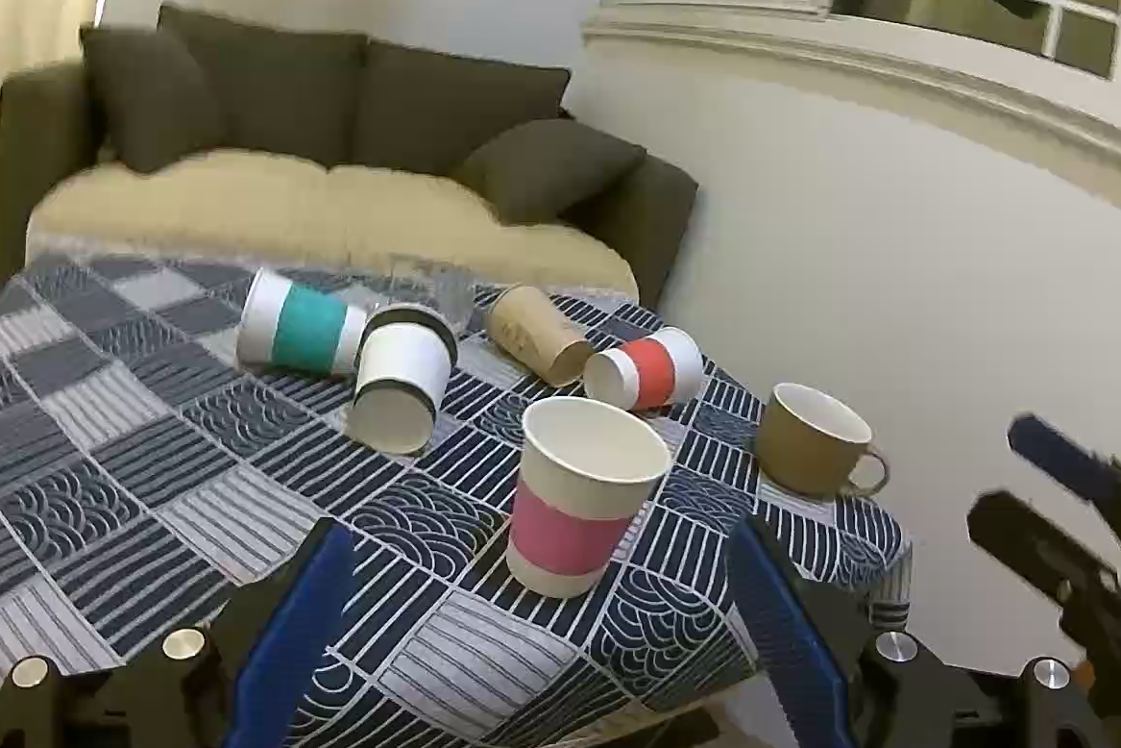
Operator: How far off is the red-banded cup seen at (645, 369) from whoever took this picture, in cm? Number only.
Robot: 51
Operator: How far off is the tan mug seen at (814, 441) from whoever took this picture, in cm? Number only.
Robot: 45
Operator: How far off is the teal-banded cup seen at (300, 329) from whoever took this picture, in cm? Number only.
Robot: 41
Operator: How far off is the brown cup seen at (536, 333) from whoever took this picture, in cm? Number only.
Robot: 53
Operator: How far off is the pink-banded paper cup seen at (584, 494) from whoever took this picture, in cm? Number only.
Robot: 27
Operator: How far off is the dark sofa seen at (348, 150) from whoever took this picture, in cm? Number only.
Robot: 133
